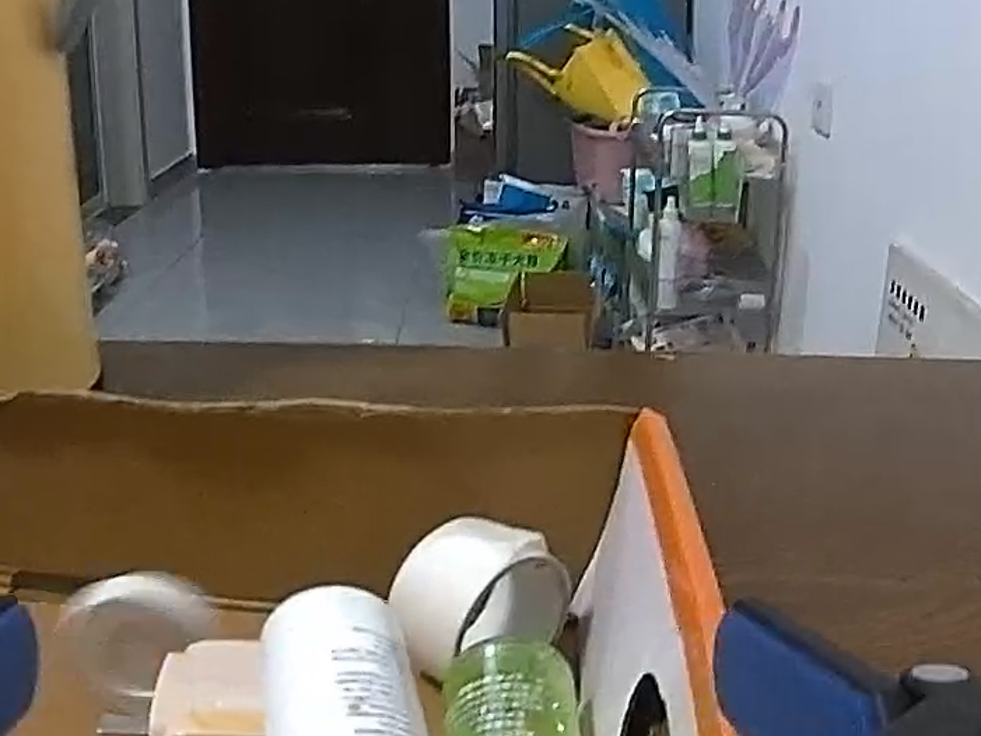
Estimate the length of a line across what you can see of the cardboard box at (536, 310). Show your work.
Actual size: about 18.9 cm
Opposite edges: (504, 310), (596, 310)
Size in pixels = 596 - 504 = 92 px
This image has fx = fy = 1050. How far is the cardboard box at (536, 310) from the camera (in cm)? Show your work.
Depth = focal length * actual size / size in pixels = 1050 * 18.9 / 92 = 215.7 cm
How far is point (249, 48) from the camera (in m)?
4.535
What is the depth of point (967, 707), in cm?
7.8
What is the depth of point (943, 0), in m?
1.119
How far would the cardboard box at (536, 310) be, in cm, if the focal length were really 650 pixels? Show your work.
Depth = focal length * actual size / size in pixels = 650 * 18.9 / 92 = 133.5 cm
